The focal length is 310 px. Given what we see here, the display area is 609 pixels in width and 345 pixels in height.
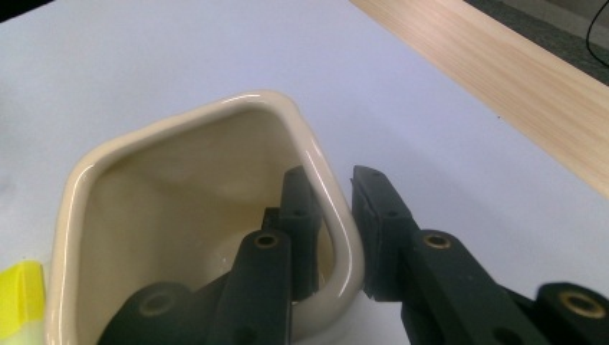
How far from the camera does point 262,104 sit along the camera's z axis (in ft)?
0.29

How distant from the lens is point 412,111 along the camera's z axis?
225 millimetres

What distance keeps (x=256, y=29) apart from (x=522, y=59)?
0.23 metres

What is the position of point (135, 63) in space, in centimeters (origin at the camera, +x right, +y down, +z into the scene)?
(-15.3, -9.8, 28.1)

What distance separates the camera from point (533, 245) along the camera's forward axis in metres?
0.18

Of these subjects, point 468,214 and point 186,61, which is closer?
point 468,214

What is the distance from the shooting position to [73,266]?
0.227ft

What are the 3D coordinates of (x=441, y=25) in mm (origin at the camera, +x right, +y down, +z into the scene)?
(129, -138, 292)

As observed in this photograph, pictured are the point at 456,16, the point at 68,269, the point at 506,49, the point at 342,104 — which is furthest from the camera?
the point at 456,16

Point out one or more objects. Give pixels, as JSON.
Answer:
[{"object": "cup wall", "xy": [331, 209]}]

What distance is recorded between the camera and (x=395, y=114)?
0.23m

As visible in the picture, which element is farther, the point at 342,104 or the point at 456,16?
the point at 456,16

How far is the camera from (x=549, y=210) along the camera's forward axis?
0.18m

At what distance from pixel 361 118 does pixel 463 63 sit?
0.387 ft

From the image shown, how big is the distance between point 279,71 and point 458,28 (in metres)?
0.17

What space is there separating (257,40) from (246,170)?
18.3 centimetres

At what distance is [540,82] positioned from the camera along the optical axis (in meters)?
0.25

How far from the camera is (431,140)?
213 millimetres
